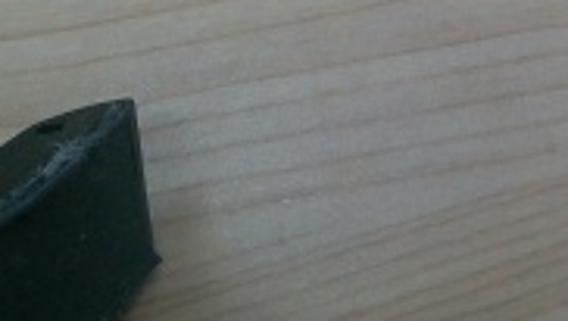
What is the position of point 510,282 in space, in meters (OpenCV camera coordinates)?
(0.032, 0.017, 0.094)

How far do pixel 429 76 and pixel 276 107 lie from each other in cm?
2.5

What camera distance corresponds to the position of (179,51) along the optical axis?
115mm

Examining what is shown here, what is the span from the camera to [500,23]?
10.7cm

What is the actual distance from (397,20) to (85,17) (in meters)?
0.05

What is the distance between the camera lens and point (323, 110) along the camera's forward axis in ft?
0.35

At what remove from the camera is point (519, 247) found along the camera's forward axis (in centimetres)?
9.5

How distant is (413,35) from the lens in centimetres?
10.9

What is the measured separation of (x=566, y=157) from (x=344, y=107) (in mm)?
35

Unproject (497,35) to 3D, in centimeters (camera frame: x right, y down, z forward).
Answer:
(3.5, -2.1, 10.7)

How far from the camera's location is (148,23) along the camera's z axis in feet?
0.39

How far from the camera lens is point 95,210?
7.9 cm

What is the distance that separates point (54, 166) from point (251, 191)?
0.116 feet

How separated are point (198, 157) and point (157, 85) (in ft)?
0.05

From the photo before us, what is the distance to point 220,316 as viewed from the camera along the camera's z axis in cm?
10.0

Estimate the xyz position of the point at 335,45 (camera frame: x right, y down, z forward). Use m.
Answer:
(0.009, -0.019, 0.111)

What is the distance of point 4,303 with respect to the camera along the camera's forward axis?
68 millimetres

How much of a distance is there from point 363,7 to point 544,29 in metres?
0.03
